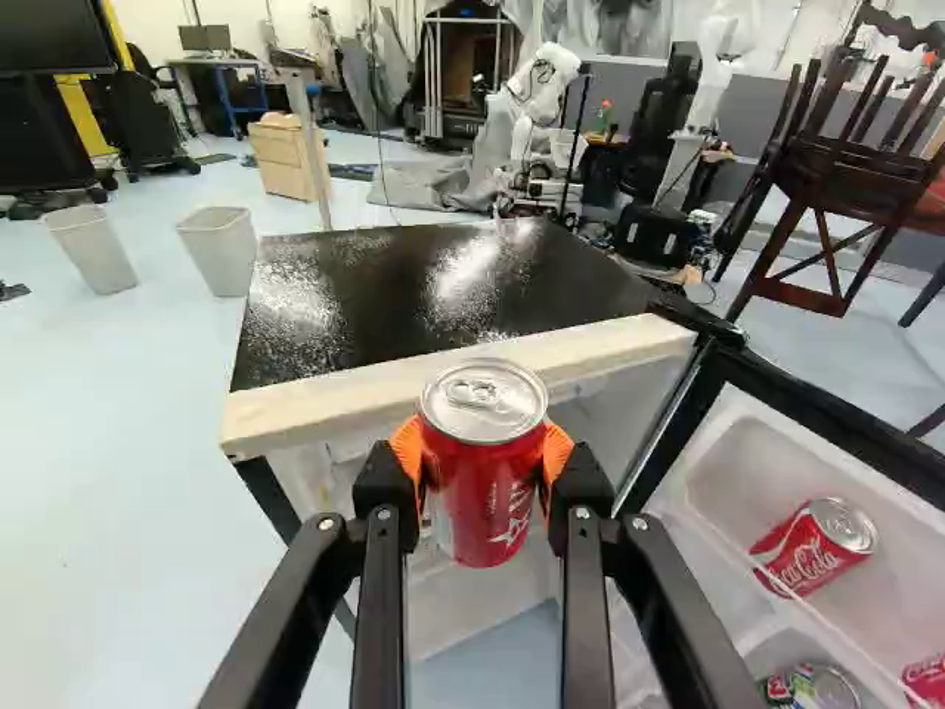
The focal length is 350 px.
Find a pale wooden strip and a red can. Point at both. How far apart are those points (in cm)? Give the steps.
Pale wooden strip: at (297, 412), depth ≈ 26.0 cm
Red can: at (829, 535), depth ≈ 28.5 cm
Gap in the image plane ≈ 43.5 cm
Depth gap = 28.5 - 26.0 = 2.5 cm
Straight-line distance = √(gap in the image plane² + depth gap²) = √(43.5² + 2.5²) = 43.6 cm
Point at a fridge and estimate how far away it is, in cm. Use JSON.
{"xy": [749, 443], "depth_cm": 35.8}
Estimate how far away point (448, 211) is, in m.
3.11
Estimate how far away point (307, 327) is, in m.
0.34
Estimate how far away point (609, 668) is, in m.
0.08
